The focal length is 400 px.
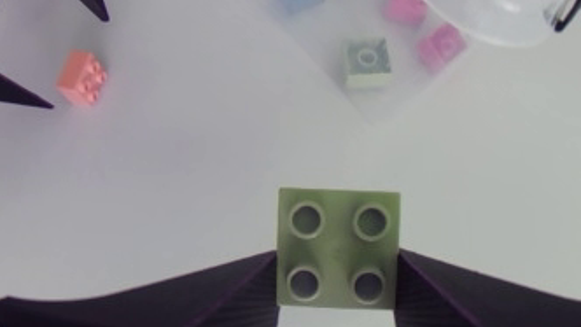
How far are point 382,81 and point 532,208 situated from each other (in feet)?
0.494

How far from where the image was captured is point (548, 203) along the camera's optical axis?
0.853 feet

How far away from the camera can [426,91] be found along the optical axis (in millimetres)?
285

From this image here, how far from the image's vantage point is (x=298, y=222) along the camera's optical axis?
0.101 m

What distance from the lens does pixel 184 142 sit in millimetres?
271

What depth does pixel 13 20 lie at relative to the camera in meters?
0.306

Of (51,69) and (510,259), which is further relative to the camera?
(51,69)

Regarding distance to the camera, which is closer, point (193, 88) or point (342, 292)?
point (342, 292)

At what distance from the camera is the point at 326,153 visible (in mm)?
270

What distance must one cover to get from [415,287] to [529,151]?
0.840 feet

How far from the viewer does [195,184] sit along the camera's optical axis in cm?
26.3

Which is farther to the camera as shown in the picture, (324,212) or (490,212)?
(490,212)

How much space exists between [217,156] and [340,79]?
0.104 m

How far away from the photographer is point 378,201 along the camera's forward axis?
0.098 meters

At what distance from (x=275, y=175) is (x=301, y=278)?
0.552ft

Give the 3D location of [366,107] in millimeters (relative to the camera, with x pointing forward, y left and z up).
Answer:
(280, -54, 40)

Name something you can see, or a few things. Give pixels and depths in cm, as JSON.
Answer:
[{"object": "lime brick", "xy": [342, 245], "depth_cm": 9.8}]

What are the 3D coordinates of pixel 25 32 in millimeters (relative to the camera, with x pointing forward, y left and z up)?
(301, 255, 119)
